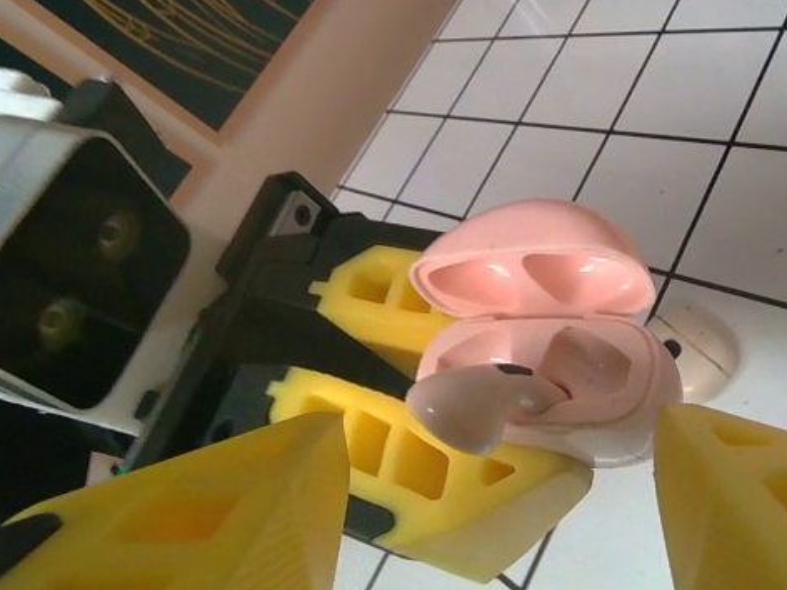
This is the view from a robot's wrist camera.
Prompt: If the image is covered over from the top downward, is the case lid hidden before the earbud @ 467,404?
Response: yes

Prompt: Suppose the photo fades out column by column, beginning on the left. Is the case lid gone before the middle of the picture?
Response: no

